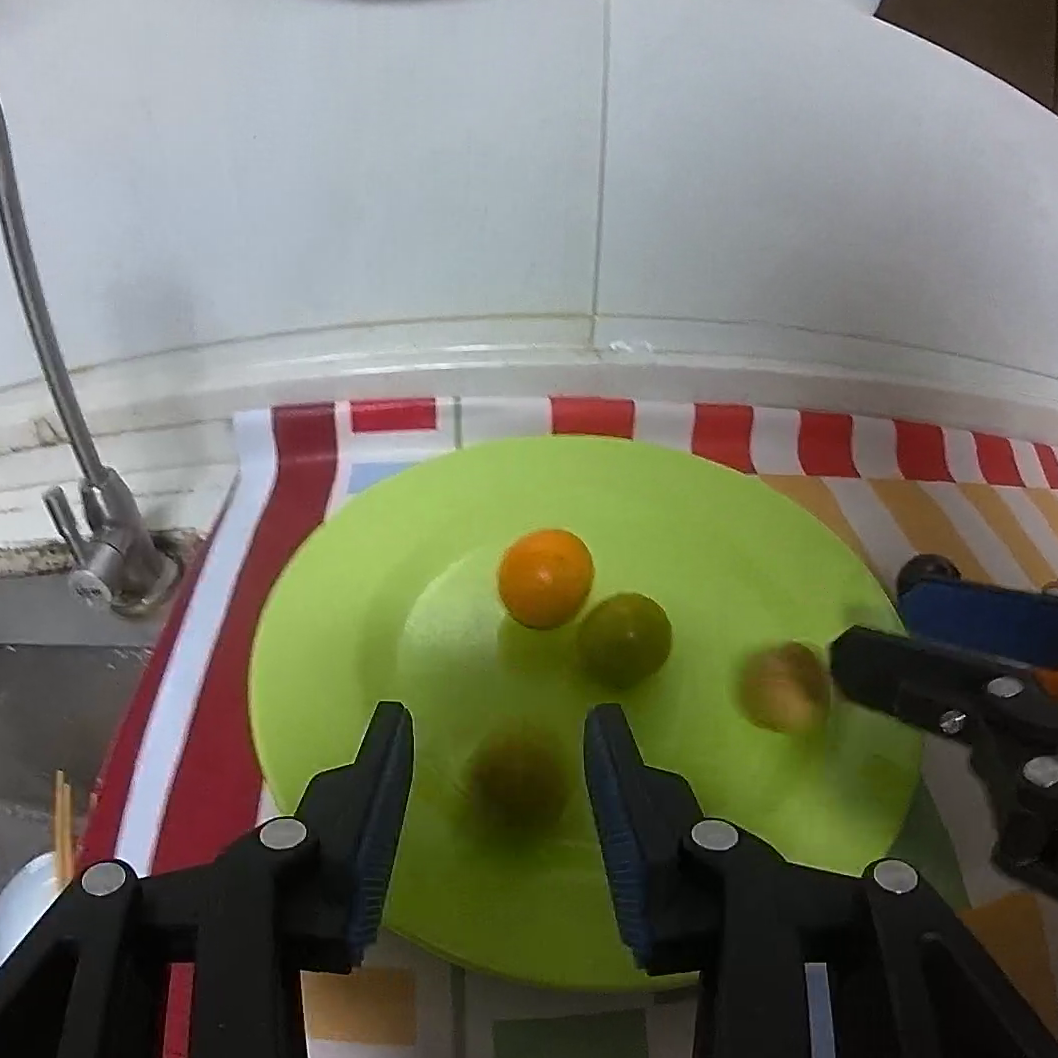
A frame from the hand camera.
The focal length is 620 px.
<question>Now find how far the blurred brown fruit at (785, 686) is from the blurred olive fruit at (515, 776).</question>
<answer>8.5 cm</answer>
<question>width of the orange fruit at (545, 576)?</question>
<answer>3.1 cm</answer>
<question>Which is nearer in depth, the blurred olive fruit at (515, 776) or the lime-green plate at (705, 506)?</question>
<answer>the blurred olive fruit</answer>
